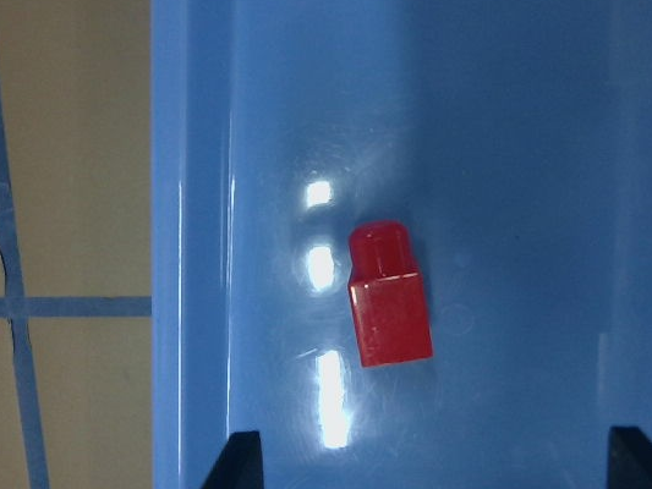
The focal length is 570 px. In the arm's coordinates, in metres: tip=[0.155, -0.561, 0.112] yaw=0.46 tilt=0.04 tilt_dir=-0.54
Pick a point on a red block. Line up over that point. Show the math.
Red block: at (385, 284)
Where the gripper would land: (414, 350)
Error right in the picture ≈ -0.012 m
Error up in the picture ≈ 0.028 m
Picture right, in the arm's axes = (cos(yaw), sin(yaw)) = (cos(0.46), sin(0.46)) = (0.896, 0.444)
Picture up, in the arm's axes = (-sin(yaw), cos(yaw)) = (-0.444, 0.896)
Move = error right · picture right + error up · picture up = -0.012 · (0.896, 0.444) + 0.028 · (-0.444, 0.896) = (-0.023, 0.020) m
Target = tip + move = (0.155, -0.561) + (-0.023, 0.020) = (0.132, -0.541) m
Distance to move = √((-0.023)² + 0.020²) = 0.030 m
Lined up before the move (within 0.02 m)? 0.030 ≥ 0.02, so no
